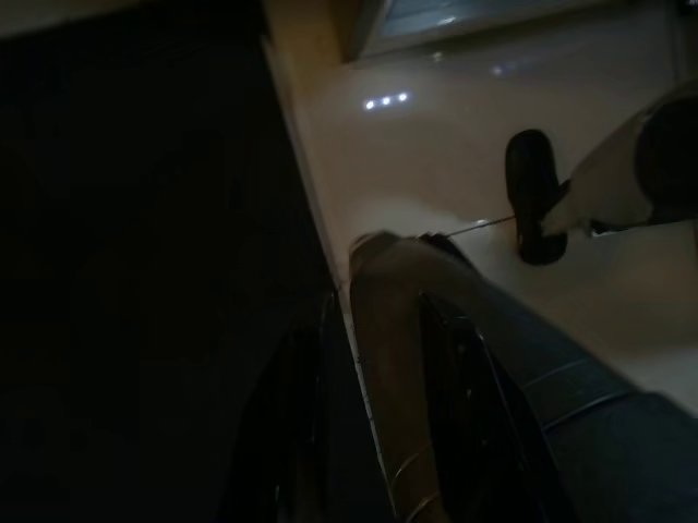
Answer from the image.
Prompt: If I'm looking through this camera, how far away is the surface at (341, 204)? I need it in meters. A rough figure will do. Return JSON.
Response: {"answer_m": 0.58}

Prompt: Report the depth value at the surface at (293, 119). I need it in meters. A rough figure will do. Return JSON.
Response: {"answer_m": 0.55}

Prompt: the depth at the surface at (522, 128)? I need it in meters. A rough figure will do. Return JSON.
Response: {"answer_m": 0.60}

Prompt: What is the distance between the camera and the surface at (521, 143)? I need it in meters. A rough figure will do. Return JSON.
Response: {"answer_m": 0.59}

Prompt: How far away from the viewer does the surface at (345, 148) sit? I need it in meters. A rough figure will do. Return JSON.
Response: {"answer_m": 0.57}

